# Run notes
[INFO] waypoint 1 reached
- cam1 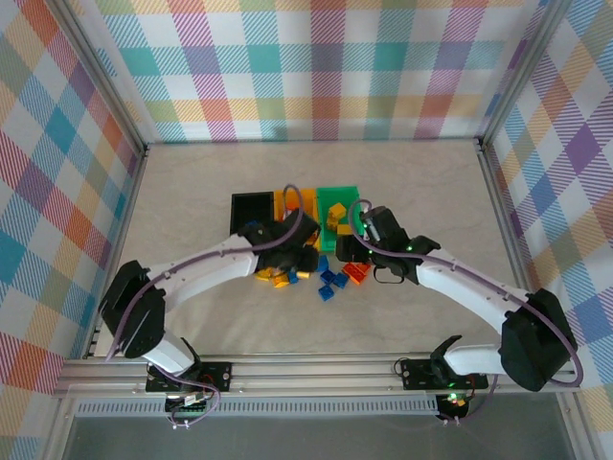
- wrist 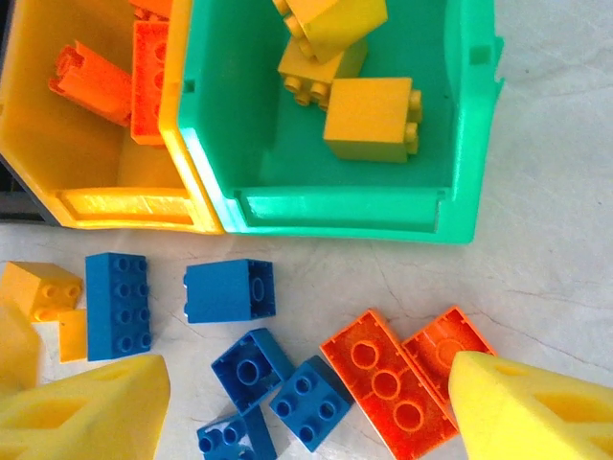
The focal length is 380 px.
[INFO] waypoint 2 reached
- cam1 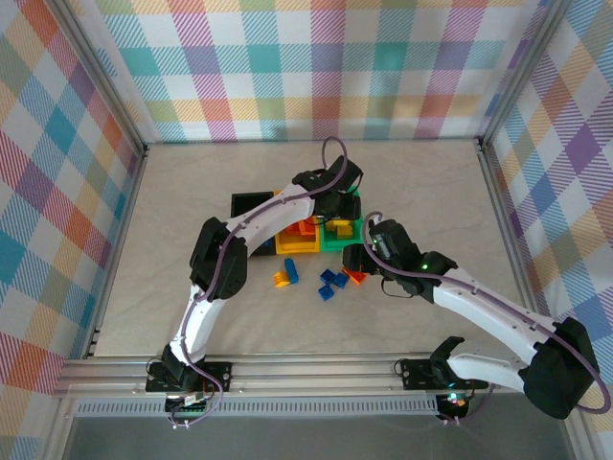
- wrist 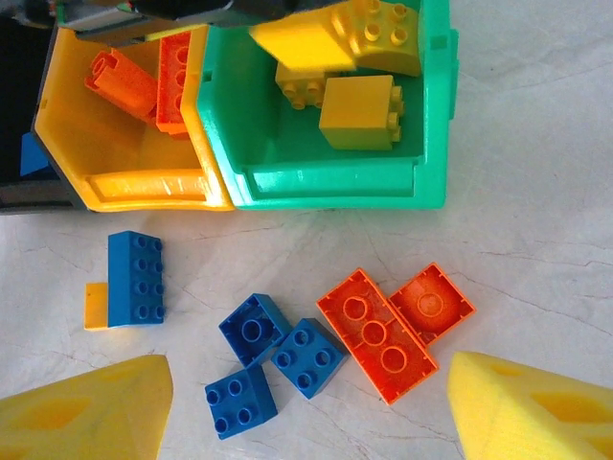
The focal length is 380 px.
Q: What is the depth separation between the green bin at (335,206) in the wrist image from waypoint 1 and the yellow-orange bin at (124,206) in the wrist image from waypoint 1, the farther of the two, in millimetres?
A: about 43 millimeters
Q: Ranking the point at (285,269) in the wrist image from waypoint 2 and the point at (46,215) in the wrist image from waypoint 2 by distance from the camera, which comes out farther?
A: the point at (46,215) in the wrist image from waypoint 2
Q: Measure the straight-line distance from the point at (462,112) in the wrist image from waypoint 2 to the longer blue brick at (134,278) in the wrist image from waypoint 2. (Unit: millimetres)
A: about 234 millimeters
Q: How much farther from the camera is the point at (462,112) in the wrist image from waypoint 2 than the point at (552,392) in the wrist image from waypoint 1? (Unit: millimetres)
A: 154 millimeters
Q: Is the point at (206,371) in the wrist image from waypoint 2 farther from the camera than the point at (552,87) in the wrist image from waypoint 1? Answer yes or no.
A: yes
